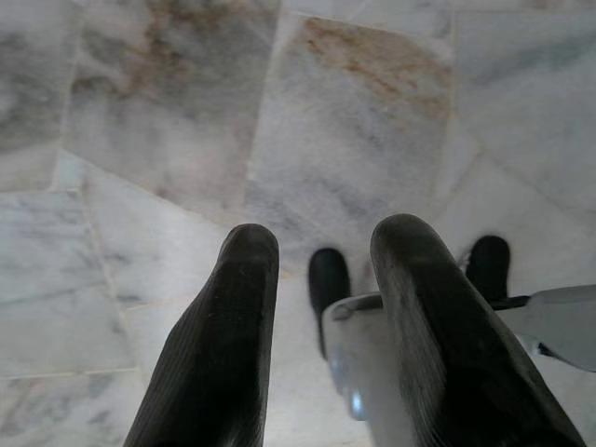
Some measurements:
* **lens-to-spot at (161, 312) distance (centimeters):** 64
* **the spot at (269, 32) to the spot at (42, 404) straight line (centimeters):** 74
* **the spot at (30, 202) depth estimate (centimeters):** 63
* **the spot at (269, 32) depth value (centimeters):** 62
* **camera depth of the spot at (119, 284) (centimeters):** 64
